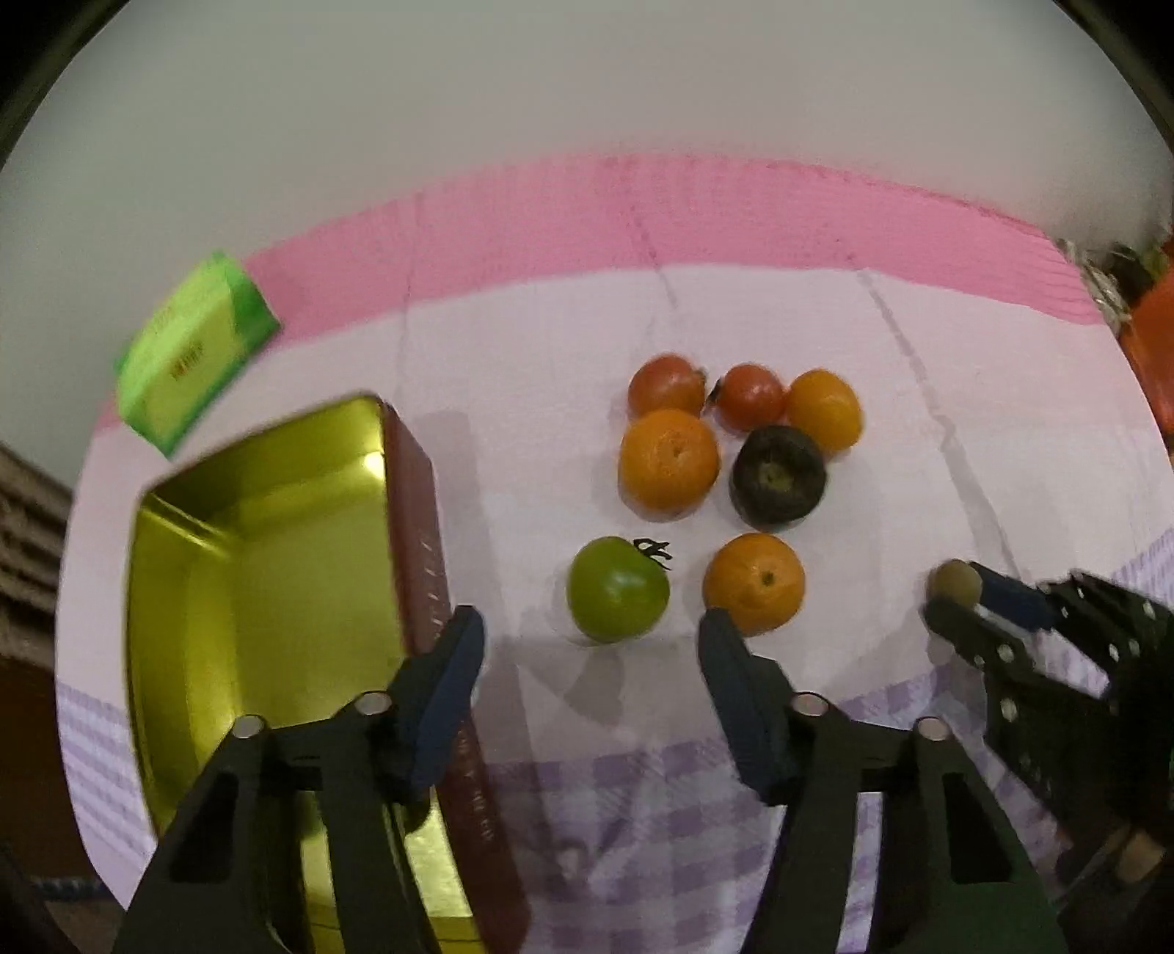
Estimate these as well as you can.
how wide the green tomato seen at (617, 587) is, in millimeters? 37
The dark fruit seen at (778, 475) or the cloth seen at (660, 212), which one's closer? dark fruit
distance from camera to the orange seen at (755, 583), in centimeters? 15.6
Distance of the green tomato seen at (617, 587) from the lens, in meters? 0.151
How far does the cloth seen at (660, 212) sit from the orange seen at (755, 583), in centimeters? 25.5
